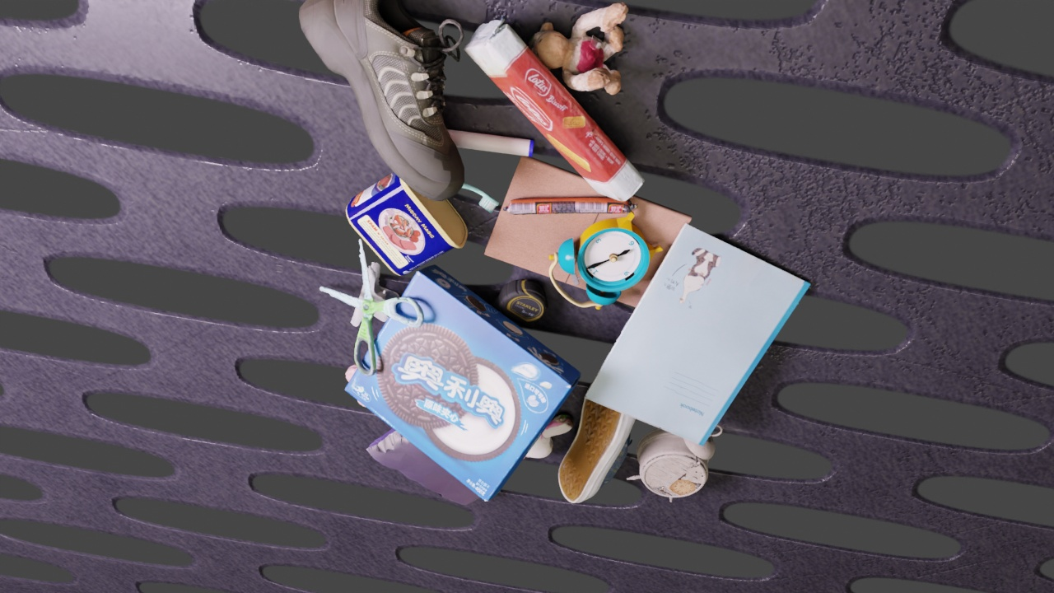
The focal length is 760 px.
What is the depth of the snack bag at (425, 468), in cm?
110.0
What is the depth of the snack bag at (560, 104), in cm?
77.6
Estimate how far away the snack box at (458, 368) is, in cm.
94.6
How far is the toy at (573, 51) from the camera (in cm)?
74.8
